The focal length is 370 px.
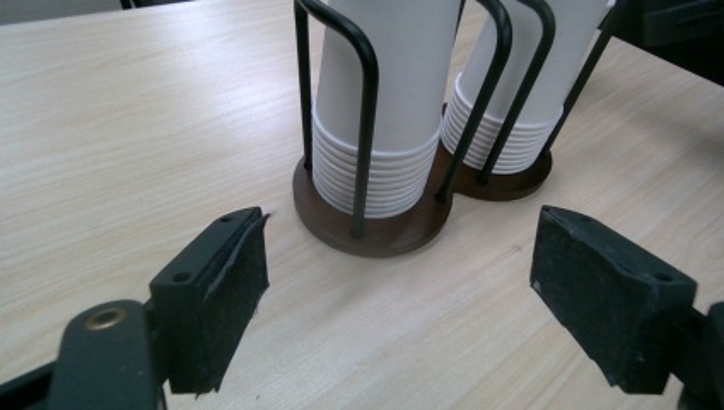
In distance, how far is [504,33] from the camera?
0.163 meters

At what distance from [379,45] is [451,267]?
0.134 metres

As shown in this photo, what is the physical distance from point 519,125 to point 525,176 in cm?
4.9

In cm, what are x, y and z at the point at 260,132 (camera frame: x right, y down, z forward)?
(-8.0, -5.7, 29.0)

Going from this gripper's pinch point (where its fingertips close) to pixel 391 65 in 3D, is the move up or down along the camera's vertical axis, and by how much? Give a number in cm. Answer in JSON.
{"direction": "up", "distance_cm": 6.8}

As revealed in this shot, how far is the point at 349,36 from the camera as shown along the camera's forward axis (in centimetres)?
13.8

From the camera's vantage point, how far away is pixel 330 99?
0.184m

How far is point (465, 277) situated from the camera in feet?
0.725

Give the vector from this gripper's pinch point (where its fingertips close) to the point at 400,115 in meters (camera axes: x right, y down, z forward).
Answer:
(0.009, -0.051, 0.064)

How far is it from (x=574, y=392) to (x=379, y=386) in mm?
98

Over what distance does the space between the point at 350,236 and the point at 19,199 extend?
0.207 m

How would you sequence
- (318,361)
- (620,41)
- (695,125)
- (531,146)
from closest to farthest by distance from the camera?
(318,361) < (531,146) < (695,125) < (620,41)

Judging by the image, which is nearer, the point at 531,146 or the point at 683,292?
the point at 683,292

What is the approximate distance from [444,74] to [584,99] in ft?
0.880

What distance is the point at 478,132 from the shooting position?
9.64 inches

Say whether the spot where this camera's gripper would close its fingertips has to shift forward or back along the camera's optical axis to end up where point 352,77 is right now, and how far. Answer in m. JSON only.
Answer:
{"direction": "forward", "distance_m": 0.053}

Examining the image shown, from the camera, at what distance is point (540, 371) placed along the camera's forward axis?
0.189 m

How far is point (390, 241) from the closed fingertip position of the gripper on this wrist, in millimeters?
108

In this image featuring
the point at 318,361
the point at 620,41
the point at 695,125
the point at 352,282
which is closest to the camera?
the point at 318,361

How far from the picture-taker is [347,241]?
0.712ft

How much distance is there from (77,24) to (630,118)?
55.7 centimetres

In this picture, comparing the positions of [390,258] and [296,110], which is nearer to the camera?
[390,258]

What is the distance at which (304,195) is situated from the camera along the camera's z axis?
0.235 m

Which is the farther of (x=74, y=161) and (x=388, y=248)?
(x=74, y=161)

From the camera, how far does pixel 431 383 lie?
7.08 inches

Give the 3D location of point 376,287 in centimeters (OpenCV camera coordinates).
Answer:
(0.8, 4.7, 21.1)

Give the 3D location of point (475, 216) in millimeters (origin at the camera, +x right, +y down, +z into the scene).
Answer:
(77, 7, 253)
